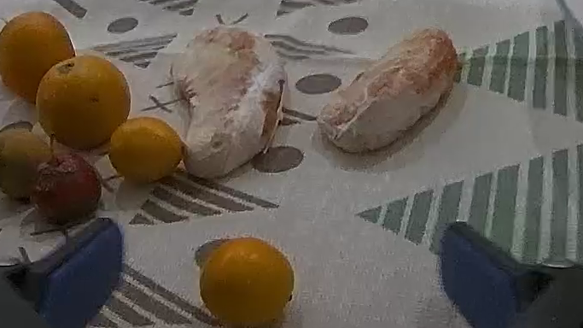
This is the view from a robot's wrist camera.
If the image is revealed gradually from the bottom up, which of the lone mandarin at (247, 281) or the dark red fruit at (67, 186) appears last?
a) the lone mandarin
b) the dark red fruit
Answer: b)
To line the small mandarin at (145, 149) up vertically with the lone mandarin at (247, 281) in the picture, must the small mandarin at (145, 149) slide to the right?
a) no
b) yes
Answer: b)
Measuring each object's horizontal distance from the right edge of the image, which is closer, the dark red fruit at (67, 186) or the lone mandarin at (247, 281)?
a) the lone mandarin
b) the dark red fruit
Answer: a)
With sorted(objs, key=lambda o: o.x), would the small mandarin at (145, 149) appear before or after a detection at the image's centre column?
a) before
b) after
Answer: a)
